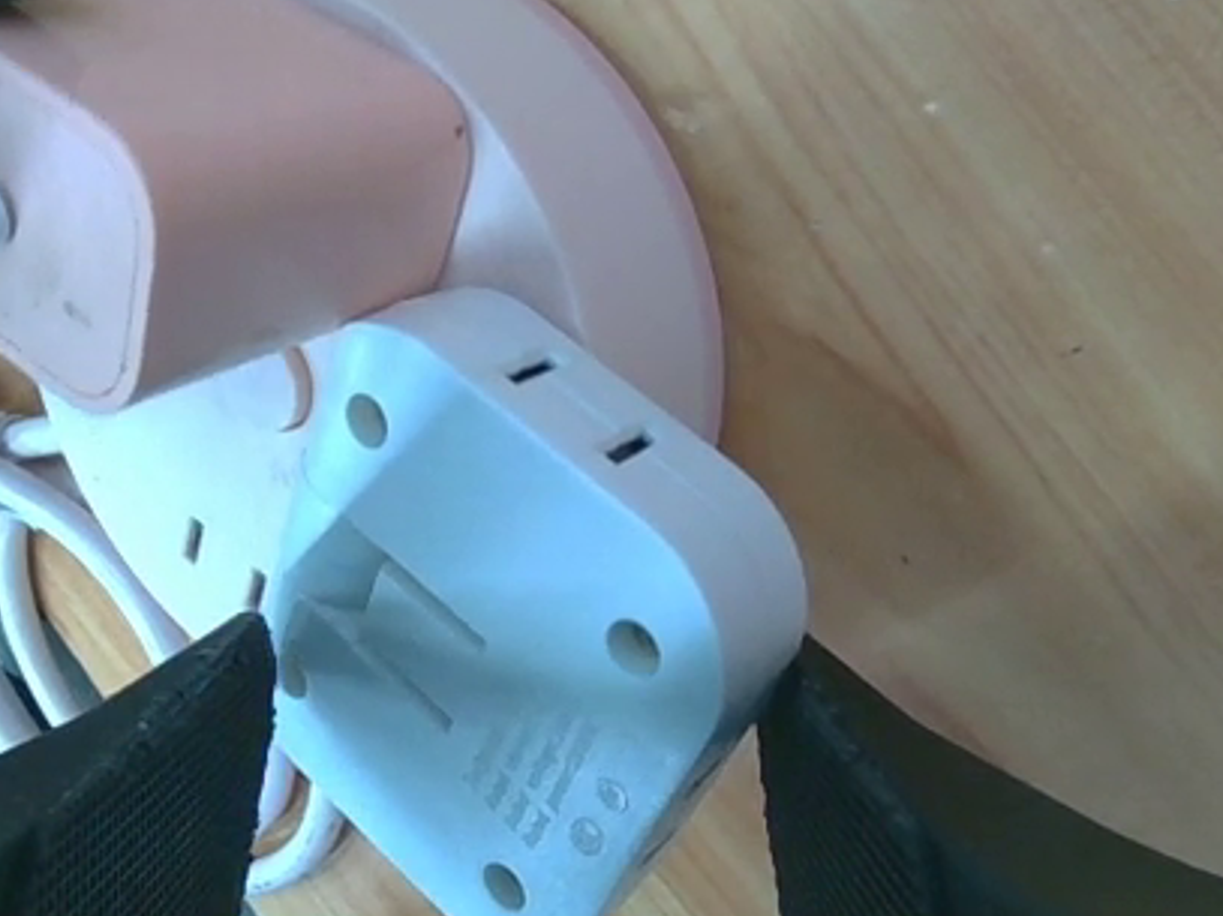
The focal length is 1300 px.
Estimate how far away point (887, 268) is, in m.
0.143
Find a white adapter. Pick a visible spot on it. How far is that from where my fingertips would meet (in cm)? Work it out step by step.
Where the fingertips would meet: at (510, 643), depth ≈ 14.9 cm
White adapter: at (533, 608), depth ≈ 12.4 cm
Ahead = object depth − fingertip depth = 12.4 − 14.9 = -2.5 cm
Right of the fingertips ≈ 0.3 cm
Down from the fingertips ≈ -0.7 cm
Total distance = √(ahead² + right² + down²) = √((-2.5)² + 0.3² + (-0.7)²) = 2.6 cm
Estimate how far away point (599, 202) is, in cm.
13.8
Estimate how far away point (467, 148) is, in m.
0.133
